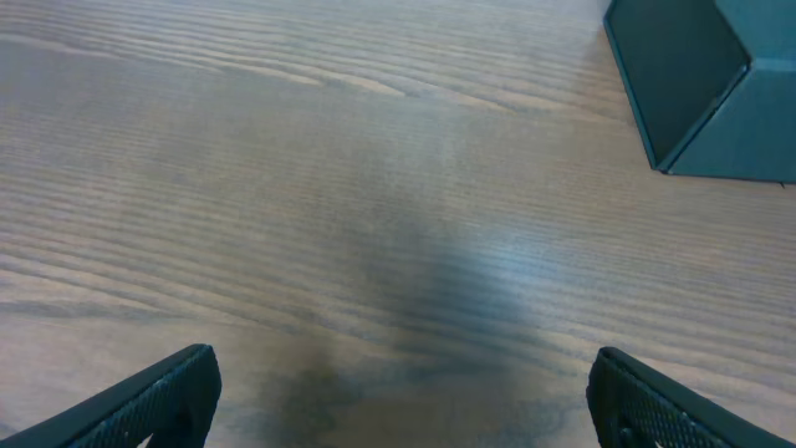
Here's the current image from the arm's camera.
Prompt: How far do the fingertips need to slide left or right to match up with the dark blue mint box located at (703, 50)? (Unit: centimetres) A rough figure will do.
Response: right by 17

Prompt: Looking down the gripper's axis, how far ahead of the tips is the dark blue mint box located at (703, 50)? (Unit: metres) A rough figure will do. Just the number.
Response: 0.18

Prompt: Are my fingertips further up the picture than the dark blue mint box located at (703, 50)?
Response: no

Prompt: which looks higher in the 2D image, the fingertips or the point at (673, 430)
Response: the fingertips

